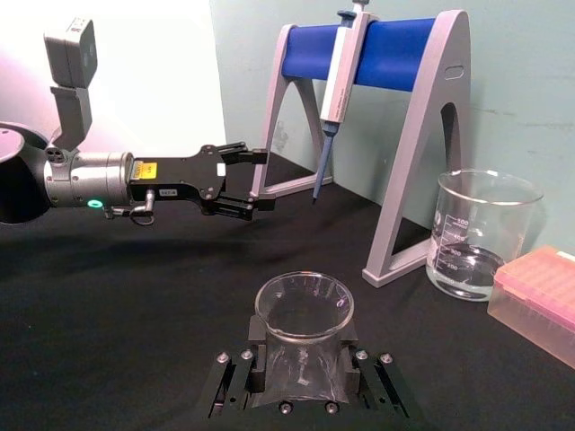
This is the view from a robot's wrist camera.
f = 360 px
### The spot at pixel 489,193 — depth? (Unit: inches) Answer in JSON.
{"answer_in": 15.0}

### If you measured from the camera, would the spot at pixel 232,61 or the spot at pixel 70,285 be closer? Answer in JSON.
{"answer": "spot at pixel 70,285"}

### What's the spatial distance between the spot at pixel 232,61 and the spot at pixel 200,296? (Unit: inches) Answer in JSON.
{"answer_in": 28.9}

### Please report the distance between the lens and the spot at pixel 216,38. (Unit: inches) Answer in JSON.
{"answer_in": 38.2}

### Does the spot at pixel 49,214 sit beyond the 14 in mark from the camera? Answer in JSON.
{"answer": true}

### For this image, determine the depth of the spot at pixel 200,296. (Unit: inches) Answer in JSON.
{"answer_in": 15.3}

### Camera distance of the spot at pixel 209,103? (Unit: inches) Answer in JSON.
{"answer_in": 41.3}

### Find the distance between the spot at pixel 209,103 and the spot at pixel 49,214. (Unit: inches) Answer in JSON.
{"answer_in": 23.4}

